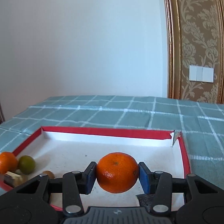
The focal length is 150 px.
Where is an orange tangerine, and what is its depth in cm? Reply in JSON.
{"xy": [117, 172], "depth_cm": 11.2}
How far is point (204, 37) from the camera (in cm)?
61.9
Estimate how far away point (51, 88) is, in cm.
86.4
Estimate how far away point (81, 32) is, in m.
0.71
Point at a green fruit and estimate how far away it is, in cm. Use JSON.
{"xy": [26, 165], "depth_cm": 22.7}
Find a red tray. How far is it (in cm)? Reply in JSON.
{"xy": [102, 131], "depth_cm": 31.4}
